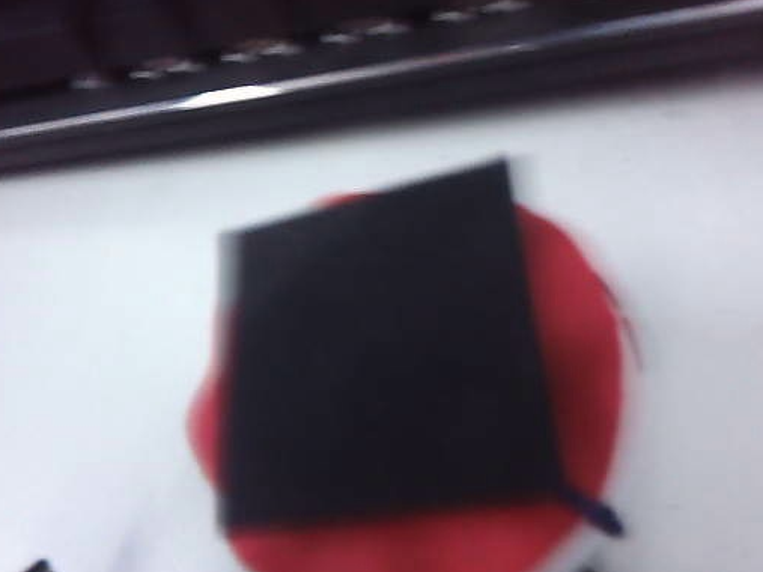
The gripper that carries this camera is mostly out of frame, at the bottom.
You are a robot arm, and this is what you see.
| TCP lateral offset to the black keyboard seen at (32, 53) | left 7.3cm |
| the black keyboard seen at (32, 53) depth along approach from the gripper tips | 10.3cm |
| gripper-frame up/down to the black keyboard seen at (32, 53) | up 4.8cm |
